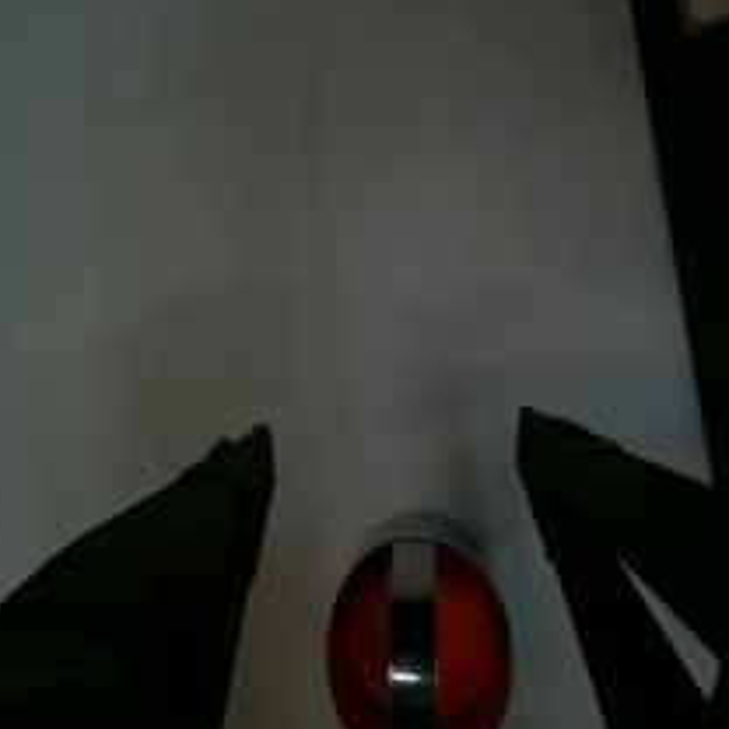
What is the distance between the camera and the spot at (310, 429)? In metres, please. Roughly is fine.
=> 0.20 metres
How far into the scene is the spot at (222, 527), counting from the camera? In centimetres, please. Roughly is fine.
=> 11 centimetres
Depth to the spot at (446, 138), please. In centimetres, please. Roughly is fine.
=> 20 centimetres
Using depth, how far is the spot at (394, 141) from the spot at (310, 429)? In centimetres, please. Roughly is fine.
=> 8 centimetres
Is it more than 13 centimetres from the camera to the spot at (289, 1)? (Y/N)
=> Y
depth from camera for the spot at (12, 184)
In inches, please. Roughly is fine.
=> 8 inches
